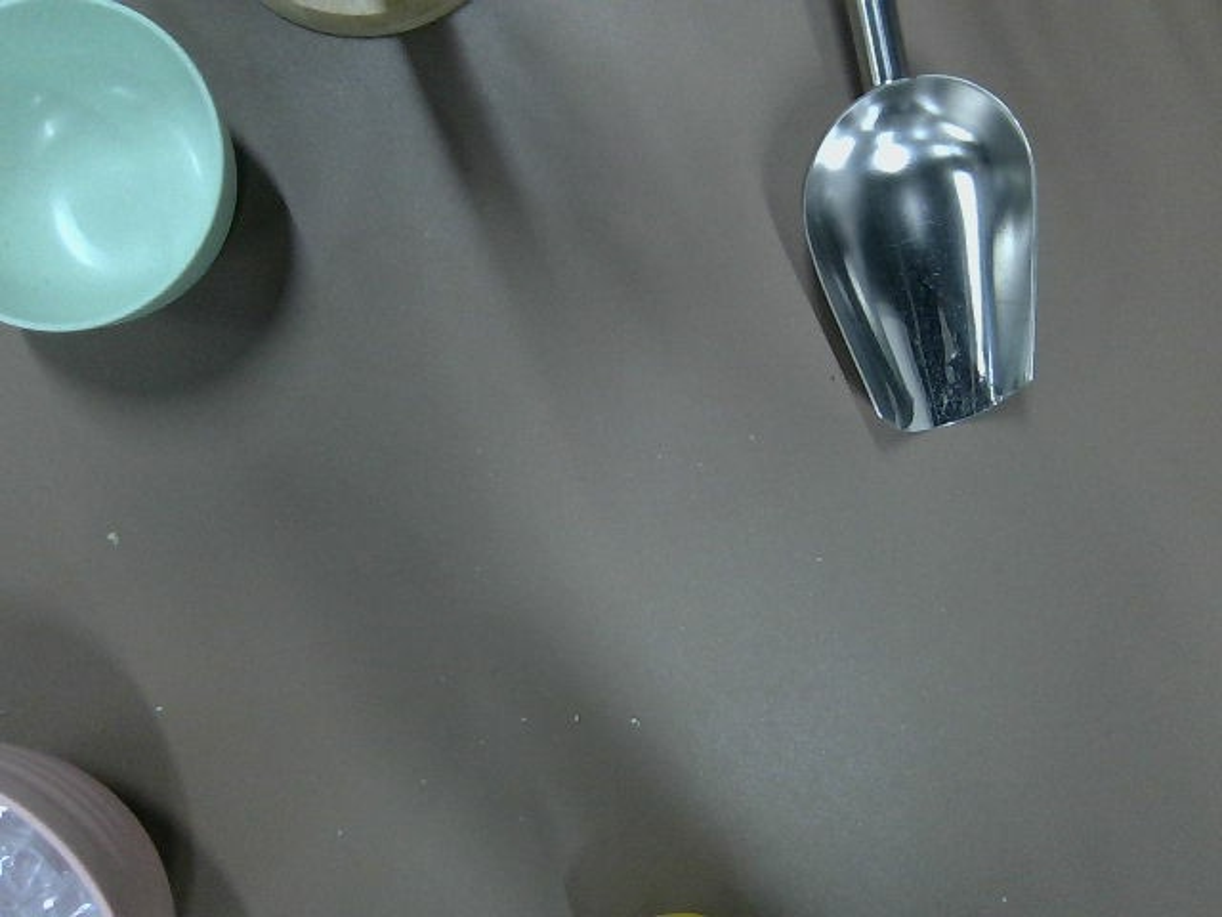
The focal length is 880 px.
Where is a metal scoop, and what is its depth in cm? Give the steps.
Pixel: (923, 172)
Edge pixels: (920, 77), (920, 428)
Apparent size = 428 − 77 = 351 px
Actual size ≈ 14.5 cm
Distance from the camera = focal length × actual size ÷ apparent size = 880 × 14.5 ÷ 351 = 36.4 cm
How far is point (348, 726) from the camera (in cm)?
40.9
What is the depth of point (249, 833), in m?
0.41
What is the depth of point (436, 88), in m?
0.40
